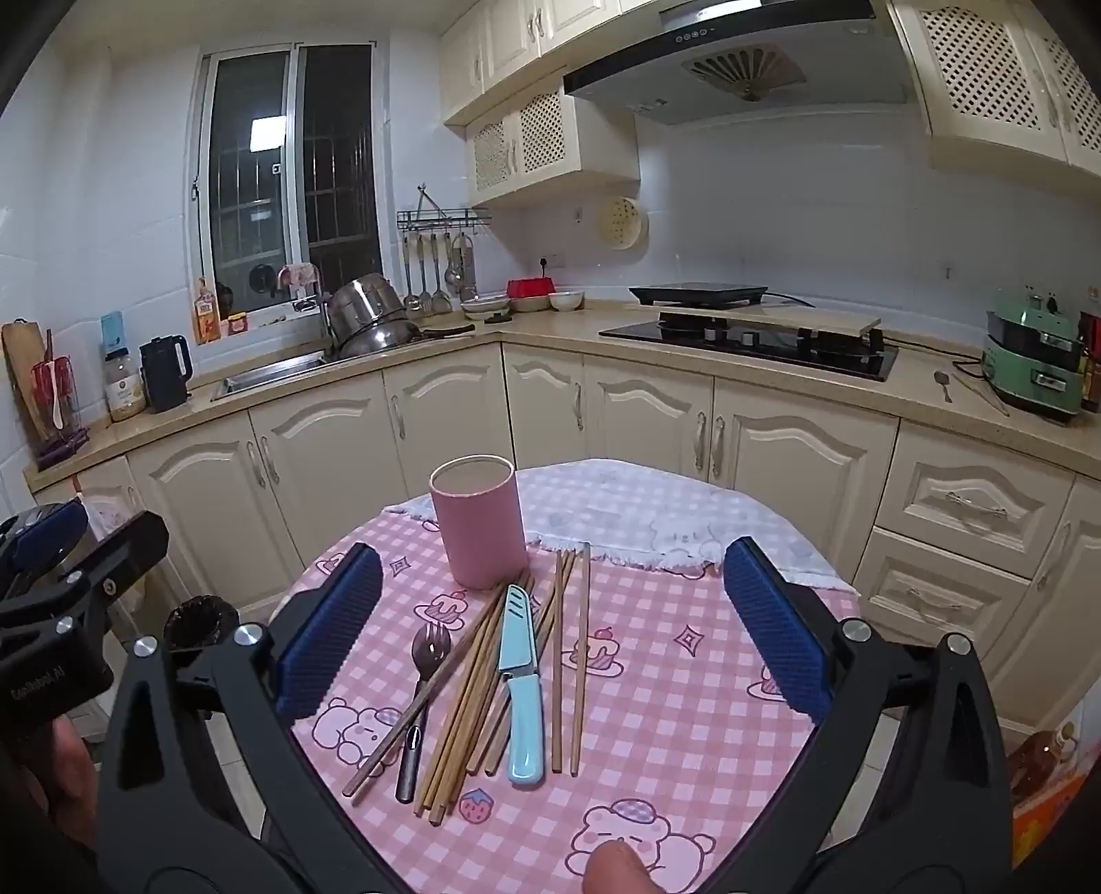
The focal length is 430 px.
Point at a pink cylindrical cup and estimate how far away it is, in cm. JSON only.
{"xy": [475, 498], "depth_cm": 35.3}
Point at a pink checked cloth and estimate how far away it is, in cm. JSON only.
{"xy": [689, 740], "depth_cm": 21.6}
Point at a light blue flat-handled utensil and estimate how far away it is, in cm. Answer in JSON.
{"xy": [517, 662], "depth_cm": 28.8}
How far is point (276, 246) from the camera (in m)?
1.395
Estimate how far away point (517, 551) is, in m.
0.397
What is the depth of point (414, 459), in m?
1.336
